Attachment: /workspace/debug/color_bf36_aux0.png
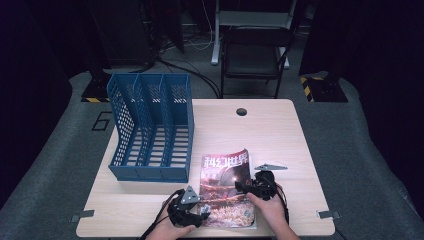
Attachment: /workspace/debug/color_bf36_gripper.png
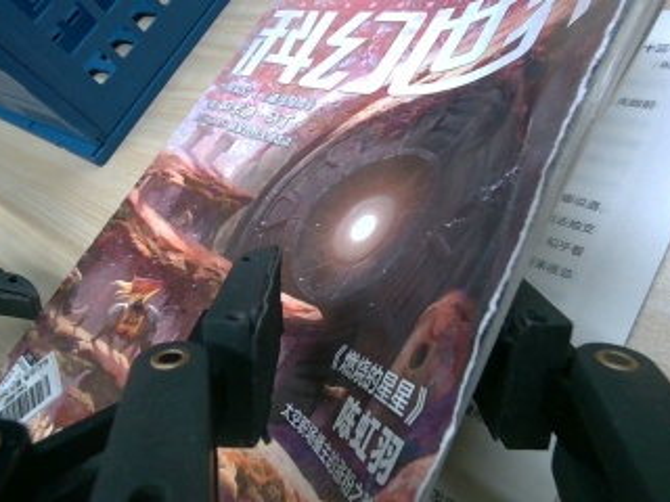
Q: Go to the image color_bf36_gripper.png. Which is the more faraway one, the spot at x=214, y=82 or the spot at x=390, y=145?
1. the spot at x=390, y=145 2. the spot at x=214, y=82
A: 2. the spot at x=214, y=82
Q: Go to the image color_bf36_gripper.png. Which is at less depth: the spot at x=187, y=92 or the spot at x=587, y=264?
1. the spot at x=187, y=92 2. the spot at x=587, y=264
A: 2. the spot at x=587, y=264
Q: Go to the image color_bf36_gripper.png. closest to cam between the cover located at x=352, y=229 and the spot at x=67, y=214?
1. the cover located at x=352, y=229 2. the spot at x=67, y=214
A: 1. the cover located at x=352, y=229
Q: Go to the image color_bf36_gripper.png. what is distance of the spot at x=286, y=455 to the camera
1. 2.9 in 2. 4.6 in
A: 2. 4.6 in
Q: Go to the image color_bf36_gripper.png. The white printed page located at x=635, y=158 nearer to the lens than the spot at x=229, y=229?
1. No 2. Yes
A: 2. Yes
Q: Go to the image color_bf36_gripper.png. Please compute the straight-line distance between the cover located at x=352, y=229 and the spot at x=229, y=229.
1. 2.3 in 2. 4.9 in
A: 1. 2.3 in
